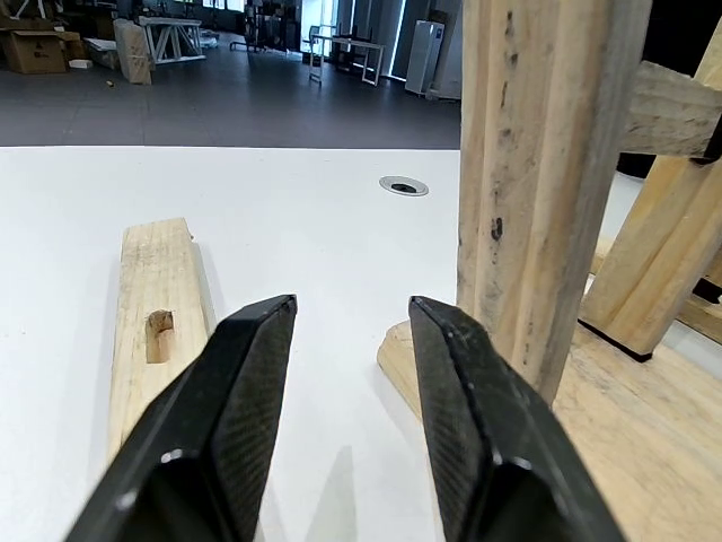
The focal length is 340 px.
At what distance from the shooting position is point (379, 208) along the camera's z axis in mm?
343

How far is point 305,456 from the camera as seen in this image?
0.456ft

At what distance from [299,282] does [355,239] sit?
0.08 m

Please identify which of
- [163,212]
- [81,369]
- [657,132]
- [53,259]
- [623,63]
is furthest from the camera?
[163,212]

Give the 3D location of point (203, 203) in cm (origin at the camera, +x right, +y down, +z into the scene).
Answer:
(-13.3, -7.1, 28.9)

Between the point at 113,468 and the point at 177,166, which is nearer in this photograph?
the point at 113,468

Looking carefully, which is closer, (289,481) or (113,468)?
(113,468)

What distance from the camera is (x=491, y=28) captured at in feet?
0.27

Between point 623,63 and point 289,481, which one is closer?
point 623,63

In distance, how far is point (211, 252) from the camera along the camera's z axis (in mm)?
238

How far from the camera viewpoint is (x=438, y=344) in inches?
2.95

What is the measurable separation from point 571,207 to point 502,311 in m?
0.04

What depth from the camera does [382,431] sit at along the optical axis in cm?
15.3

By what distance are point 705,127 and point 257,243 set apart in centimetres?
24.7

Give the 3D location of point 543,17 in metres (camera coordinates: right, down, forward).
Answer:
(0.039, -0.058, 0.073)

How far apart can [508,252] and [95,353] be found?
0.600ft

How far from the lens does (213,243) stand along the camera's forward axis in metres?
0.25

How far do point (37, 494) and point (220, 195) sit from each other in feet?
0.81

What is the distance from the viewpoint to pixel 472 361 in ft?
0.21

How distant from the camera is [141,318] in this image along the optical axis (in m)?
0.15

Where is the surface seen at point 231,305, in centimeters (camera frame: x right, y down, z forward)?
(-7.6, 1.0, 20.1)

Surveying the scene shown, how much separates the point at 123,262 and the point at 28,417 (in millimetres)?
85

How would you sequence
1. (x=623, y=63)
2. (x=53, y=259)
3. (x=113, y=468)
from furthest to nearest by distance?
1. (x=53, y=259)
2. (x=623, y=63)
3. (x=113, y=468)
